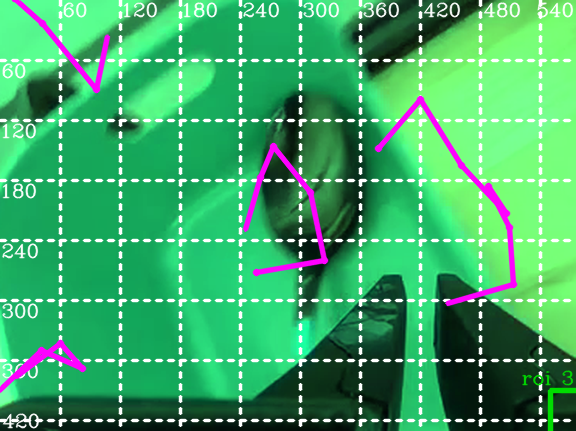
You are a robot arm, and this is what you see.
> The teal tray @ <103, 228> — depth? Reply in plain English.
Measured from the camera, the teal tray @ <103, 228> is 23.5 centimetres away.
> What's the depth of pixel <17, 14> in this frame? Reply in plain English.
Measured from the camera, pixel <17, 14> is 178.8 centimetres away.
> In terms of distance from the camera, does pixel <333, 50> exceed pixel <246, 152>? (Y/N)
N
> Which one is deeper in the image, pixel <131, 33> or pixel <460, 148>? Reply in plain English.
Between pixel <460, 148> and pixel <131, 33>, the greater distance from the camera belongs to pixel <131, 33>.
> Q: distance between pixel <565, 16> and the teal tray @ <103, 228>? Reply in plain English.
In the real scene, pixel <565, 16> and the teal tray @ <103, 228> are separated by 22.4 centimetres, point to point.
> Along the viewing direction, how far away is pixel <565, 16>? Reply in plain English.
The distance from the camera to pixel <565, 16> is 20.5 centimetres.
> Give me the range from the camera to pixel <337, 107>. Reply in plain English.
The z-distance from the camera to pixel <337, 107> is 21.0 centimetres.
